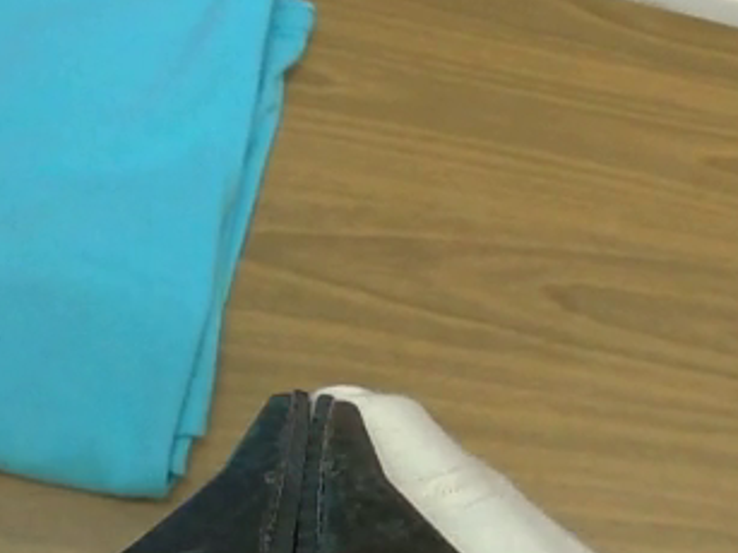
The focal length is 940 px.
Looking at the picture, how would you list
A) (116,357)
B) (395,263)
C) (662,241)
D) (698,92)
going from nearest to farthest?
(116,357)
(395,263)
(662,241)
(698,92)

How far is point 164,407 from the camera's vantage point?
0.890ft

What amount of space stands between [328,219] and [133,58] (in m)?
0.085

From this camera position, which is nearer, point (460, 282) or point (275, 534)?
point (275, 534)

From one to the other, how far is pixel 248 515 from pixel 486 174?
10.45 inches

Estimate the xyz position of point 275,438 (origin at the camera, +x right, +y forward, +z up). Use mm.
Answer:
(-12, 120, -21)

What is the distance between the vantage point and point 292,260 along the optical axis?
318mm

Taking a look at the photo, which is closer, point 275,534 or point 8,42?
point 275,534

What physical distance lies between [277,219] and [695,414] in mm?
159

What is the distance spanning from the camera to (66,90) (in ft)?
1.018

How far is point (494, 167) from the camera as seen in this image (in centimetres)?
34.9

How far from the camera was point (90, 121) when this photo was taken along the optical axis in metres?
0.306

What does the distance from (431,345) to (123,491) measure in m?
0.110

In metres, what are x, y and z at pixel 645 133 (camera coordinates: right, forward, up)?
(0.107, 0.368, 0.055)

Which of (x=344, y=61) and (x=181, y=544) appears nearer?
(x=181, y=544)

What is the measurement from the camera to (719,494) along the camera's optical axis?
0.314 meters

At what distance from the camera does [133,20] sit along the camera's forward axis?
0.324 meters

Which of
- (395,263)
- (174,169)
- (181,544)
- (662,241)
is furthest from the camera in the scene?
(662,241)

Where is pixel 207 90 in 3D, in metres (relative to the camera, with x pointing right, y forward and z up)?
(-0.054, 0.316, 0.062)

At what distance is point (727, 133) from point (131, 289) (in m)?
0.241

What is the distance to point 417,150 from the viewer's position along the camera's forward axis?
34.5cm

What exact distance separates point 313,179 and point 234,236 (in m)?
0.039

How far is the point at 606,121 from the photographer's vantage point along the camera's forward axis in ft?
1.204
